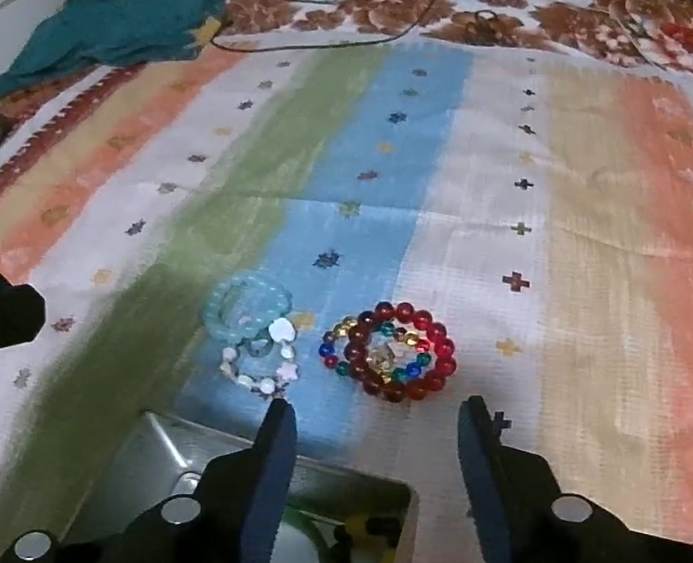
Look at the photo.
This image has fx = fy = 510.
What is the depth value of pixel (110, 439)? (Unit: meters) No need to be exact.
0.29
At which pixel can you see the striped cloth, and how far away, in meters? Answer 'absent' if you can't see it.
(636, 266), 0.35 m
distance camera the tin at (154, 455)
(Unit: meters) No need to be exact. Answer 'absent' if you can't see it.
0.24
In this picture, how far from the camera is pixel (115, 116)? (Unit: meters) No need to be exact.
0.63
